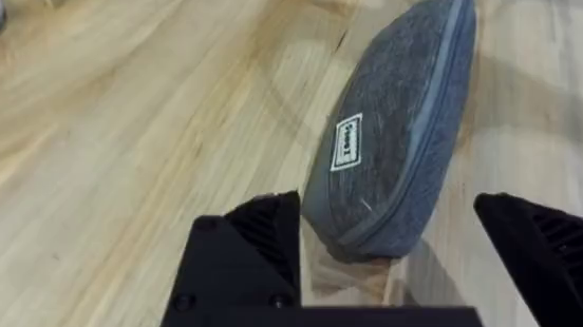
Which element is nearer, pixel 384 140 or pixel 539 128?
pixel 384 140

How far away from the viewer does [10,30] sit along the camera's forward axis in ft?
0.91

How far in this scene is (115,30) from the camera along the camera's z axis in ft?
0.98

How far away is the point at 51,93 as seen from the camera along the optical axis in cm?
25.6

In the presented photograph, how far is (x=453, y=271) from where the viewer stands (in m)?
0.25

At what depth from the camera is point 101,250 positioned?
0.689 ft

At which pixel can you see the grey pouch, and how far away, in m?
(399, 137), 0.189 m

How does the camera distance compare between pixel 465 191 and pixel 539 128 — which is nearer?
pixel 465 191

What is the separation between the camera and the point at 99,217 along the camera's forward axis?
219mm

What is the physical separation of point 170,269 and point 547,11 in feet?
1.73

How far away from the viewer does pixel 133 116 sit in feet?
0.85

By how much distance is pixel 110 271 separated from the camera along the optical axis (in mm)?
205

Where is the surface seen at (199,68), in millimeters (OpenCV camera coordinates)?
(-70, -73, 297)

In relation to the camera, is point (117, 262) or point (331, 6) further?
point (331, 6)

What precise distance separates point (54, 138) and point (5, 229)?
6.0 cm

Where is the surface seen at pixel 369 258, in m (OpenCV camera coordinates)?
(0.050, 0.061, 0.243)

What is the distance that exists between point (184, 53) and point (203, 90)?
0.04 metres

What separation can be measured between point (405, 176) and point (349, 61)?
7.12 inches

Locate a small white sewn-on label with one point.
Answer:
(348,142)
